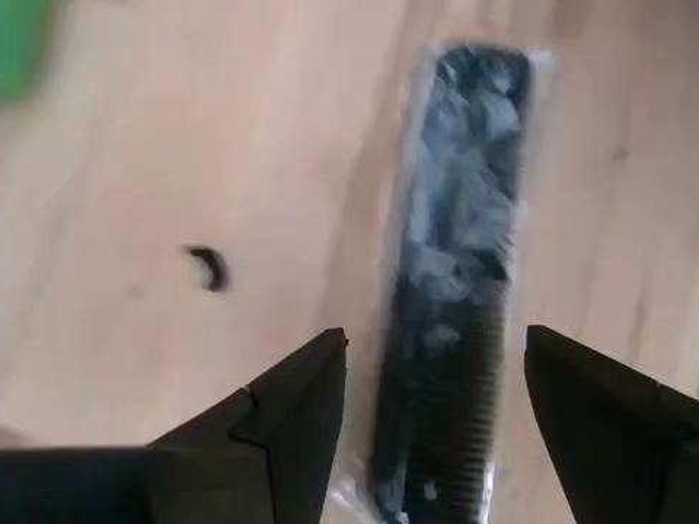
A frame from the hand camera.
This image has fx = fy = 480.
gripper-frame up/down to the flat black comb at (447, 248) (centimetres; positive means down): -1.8
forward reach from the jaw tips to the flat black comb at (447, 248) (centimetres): 1.7
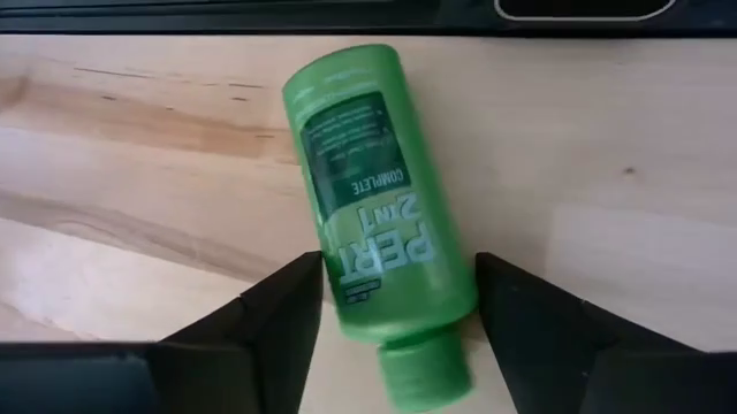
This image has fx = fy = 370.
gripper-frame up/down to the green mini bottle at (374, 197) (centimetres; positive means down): -2.8
